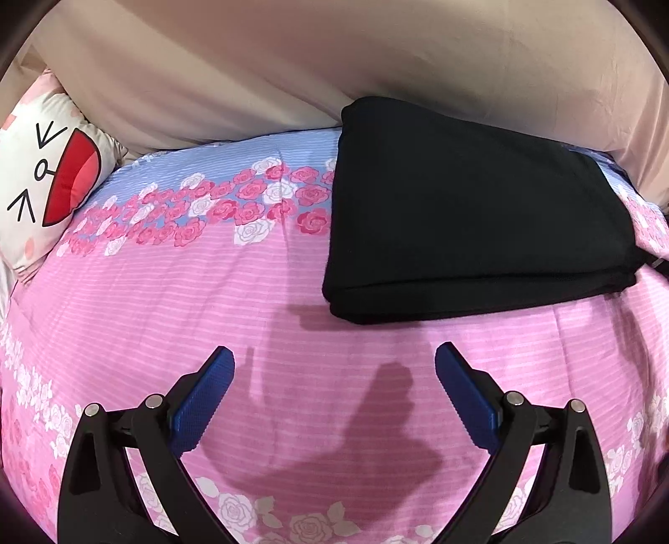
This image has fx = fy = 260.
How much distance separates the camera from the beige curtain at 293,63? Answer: 203 mm
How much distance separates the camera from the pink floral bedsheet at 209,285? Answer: 170 mm
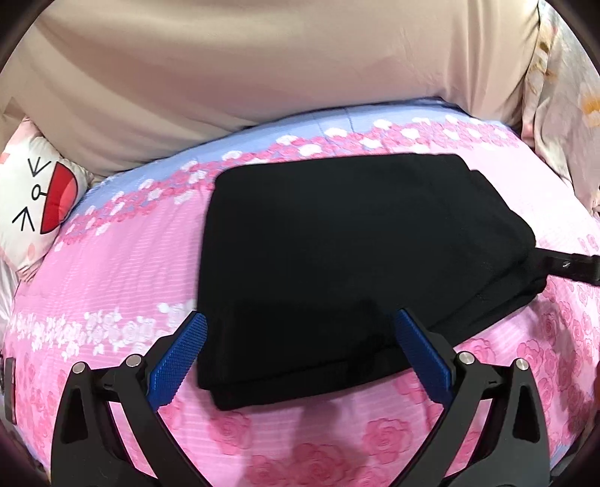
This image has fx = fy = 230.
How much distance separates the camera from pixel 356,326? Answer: 129 mm
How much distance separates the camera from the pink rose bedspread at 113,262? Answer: 241 mm
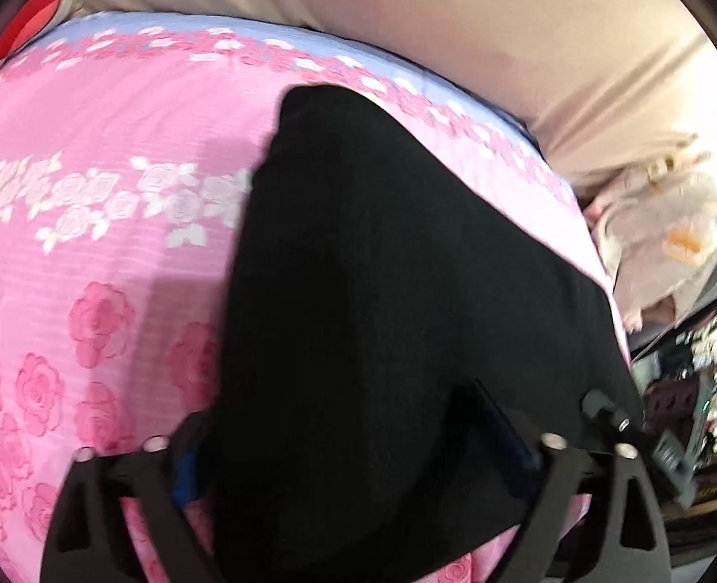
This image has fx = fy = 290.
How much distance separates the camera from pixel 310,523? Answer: 75 mm
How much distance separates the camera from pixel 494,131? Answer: 423 mm
